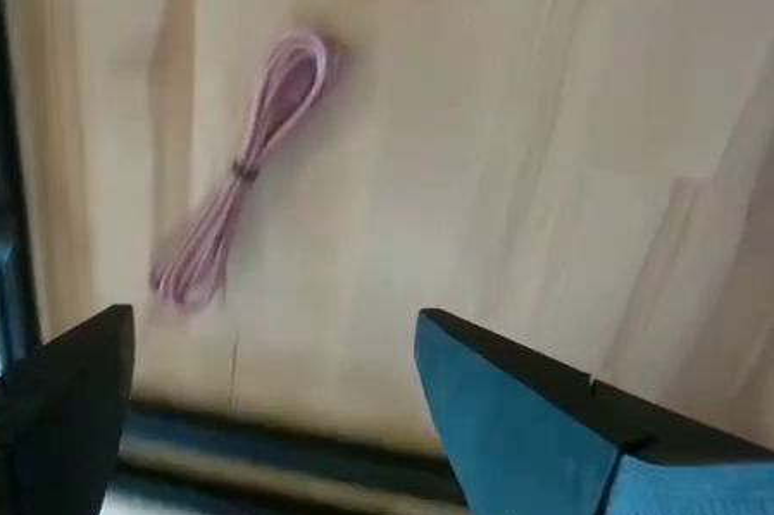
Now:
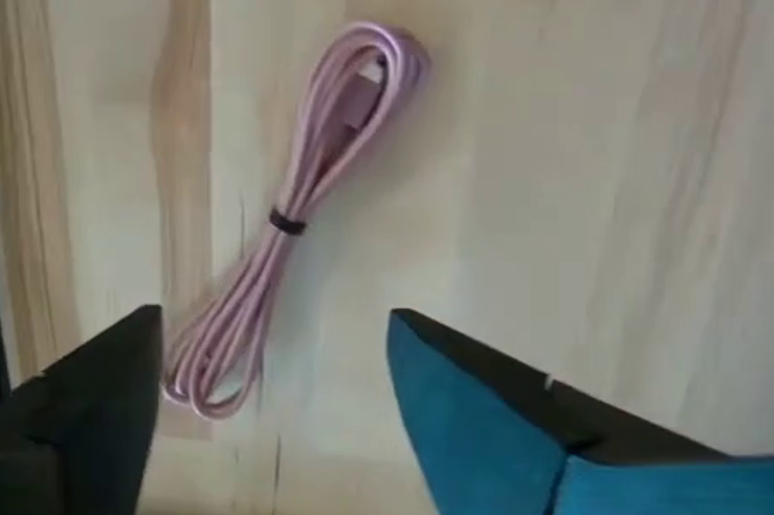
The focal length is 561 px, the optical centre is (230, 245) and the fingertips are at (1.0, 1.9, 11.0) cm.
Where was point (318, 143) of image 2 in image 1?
[266, 114]
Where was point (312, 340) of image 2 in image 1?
[262, 260]
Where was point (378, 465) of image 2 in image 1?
[315, 357]
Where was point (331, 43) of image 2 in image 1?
[278, 42]
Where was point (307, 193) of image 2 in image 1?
[259, 150]
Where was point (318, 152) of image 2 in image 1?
[266, 121]
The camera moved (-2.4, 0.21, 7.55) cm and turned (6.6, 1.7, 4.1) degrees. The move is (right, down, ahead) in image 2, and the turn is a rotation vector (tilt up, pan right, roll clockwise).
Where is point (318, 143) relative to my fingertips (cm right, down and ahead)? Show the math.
Same point in image 1: (266, 114)
Lens distortion: small
With the camera's turn undone = (266, 114) rotated by (-6.6, -1.7, -4.1) degrees = (242, 179)
Disparity in x = 242 - 318 = -76 px
Pixels from centre = 242 - 230 = 12 px
Depth = (focal length * move right - pixels from centre * move ahead) / disparity = (561 * (-2.4) - 12 * 7.55) / (-76) = (-1346.4 - 90.6) / (-76) = -1437 / (-76) = 18.9 cm
Right of the camera = (x - centre x) * depth / focal length = (318 - 230) * 18.9 / 561 = 3.0 cm
Down from the camera = (y - centre y) * depth / focal length = (143 - 245) * 18.9 / 561 = -3.4 cm
From the fingertips = (right, down, depth) - fingertips = (3.0, -3.4, 18.9) - (1.0, 1.9, 11.0) = (2.0, -5.3, 7.9) cm
Is that point where the fingertips would close? no
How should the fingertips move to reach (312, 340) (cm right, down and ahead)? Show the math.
Same point in image 1: (262, 260)
Lens distortion: small
With the camera's turn undone = (262, 260) rotated by (-6.6, -1.7, -4.1) degrees = (249, 323)
Disparity in x = 249 - 312 = -63 px
Pixels from centre = 249 - 230 = 19 px
Depth = (focal length * move right - pixels from centre * move ahead) / disparity = (561 * (-2.4) - 19 * 7.55) / (-63) = (-1346.4 - 143.45) / (-63) = -1489.85 / (-63) = 23.6 cm
Right of the camera = (x - centre x) * depth / focal length = (312 - 230) * 23.6 / 561 = 3.4 cm
Down from the camera = (y - centre y) * depth / focal length = (340 - 245) * 23.6 / 561 = 4.0 cm
From the fingertips = (right, down, depth) - fingertips = (3.4, 4.0, 23.6) - (1.0, 1.9, 11.0) = (2.4, 2.1, 12.6) cm
Is that point where the fingertips would close? no
